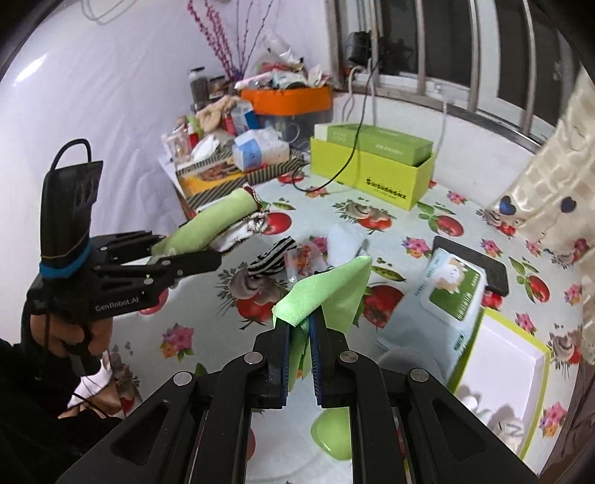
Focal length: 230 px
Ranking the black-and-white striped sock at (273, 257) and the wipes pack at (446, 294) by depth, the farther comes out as the black-and-white striped sock.
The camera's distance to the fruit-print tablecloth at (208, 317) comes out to 28.5 cm.
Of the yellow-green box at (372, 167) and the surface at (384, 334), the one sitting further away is the yellow-green box at (372, 167).
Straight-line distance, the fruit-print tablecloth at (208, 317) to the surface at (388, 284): 25.3 cm.
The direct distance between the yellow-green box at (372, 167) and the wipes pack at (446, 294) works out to 31.3 cm.
